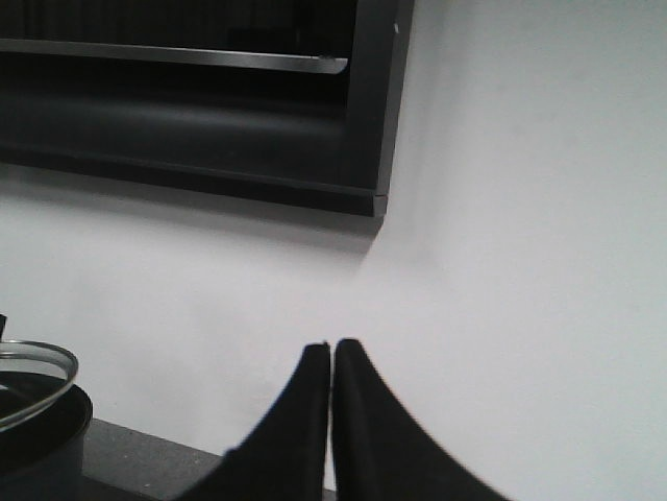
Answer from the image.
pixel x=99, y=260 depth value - 0.626 m
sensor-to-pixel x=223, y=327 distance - 0.586 m
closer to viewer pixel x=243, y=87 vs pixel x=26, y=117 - pixel x=243, y=87
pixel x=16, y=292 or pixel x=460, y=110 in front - pixel x=460, y=110
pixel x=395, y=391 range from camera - 0.535 m
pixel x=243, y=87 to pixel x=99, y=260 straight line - 0.284 m
